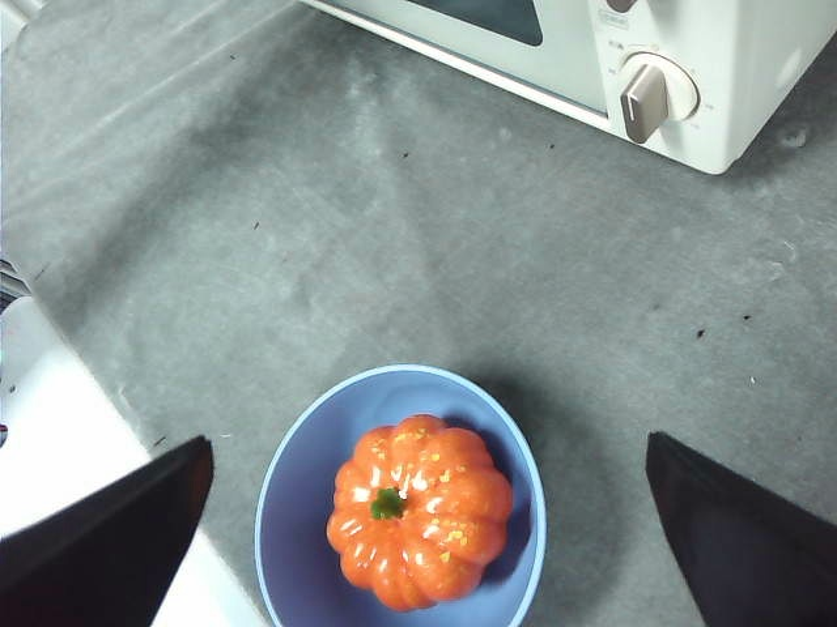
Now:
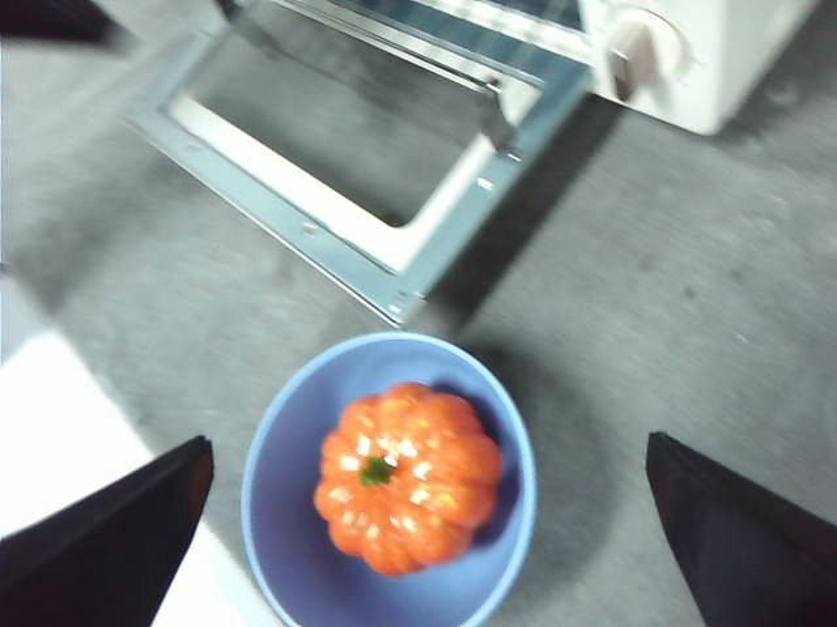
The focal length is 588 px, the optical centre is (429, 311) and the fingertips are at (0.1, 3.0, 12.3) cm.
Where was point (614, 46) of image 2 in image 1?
[626, 88]
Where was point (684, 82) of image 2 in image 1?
[695, 125]
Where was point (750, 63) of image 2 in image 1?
[761, 109]
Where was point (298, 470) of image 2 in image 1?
[311, 501]
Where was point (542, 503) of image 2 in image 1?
[553, 541]
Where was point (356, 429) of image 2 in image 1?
[370, 460]
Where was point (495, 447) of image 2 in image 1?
[505, 483]
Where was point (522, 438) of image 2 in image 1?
[532, 474]
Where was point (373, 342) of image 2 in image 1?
[387, 374]
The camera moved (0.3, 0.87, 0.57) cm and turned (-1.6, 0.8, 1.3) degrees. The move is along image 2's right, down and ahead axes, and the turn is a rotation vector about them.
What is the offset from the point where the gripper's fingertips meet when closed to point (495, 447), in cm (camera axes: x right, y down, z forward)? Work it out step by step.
Same point in image 1: (505, 483)
Lens distortion: small
With the camera's turn undone = (505, 483) rotated by (1.6, -0.8, -1.3) degrees = (500, 463)
Shift in y = 463 − 447 = 16 px
Pixels from centre = 463 − 311 = 152 px
Depth = (focal length × move down − pixels from centre × move ahead) ÷ shift = (588 × 0.87 − 152 × 0.57) ÷ 16 = (511.56 − 86.64) ÷ 16 = 424.92 ÷ 16 = 26.6 cm
Right of the camera = (x − centre x) × depth ÷ focal length = (495 − 429) × 26.6 ÷ 588 = 3.0 cm
Down from the camera = (y − centre y) × depth ÷ focal length = (447 − 311) × 26.6 ÷ 588 = 6.2 cm
Offset = (right, down, depth) − fingertips = (3.0, 6.2, 26.6) − (0.1, 3.0, 12.3) = (2.9, 3.2, 14.3) cm
Between the fingers? no
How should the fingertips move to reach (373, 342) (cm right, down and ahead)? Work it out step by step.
Same point in image 1: (387, 374)
Lens distortion: small
With the camera's turn undone = (387, 374) rotated by (1.6, -0.8, -1.3) degrees = (380, 359)
Shift in y = 359 − 342 = 17 px
Pixels from centre = 359 − 311 = 48 px
Depth = (focal length × move down − pixels from centre × move ahead) ÷ shift = (588 × 0.87 − 48 × 0.57) ÷ 17 = (511.56 − 27.36) ÷ 17 = 484.2 ÷ 17 = 28.5 cm
Right of the camera = (x − centre x) × depth ÷ focal length = (373 − 429) × 28.5 ÷ 588 = -2.7 cm
Down from the camera = (y − centre y) × depth ÷ focal length = (342 − 311) × 28.5 ÷ 588 = 1.5 cm
Offset = (right, down, depth) − fingertips = (-2.7, 1.5, 28.5) − (0.1, 3.0, 12.3) = (-2.8, -1.5, 16.2) cm
Between the fingers? no
